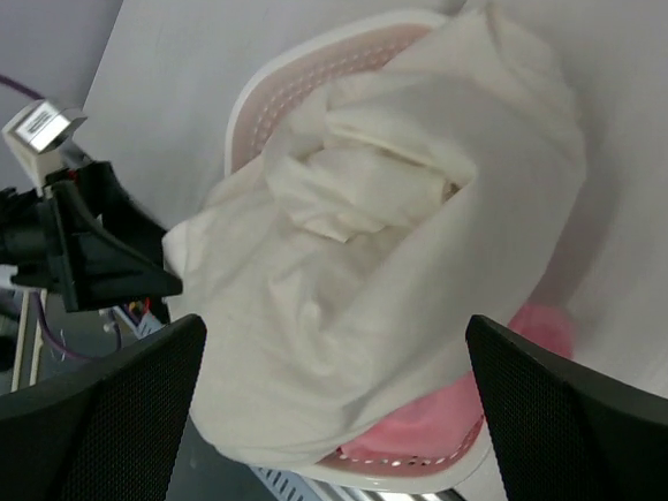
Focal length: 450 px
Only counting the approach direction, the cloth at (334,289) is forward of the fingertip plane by 3 in.
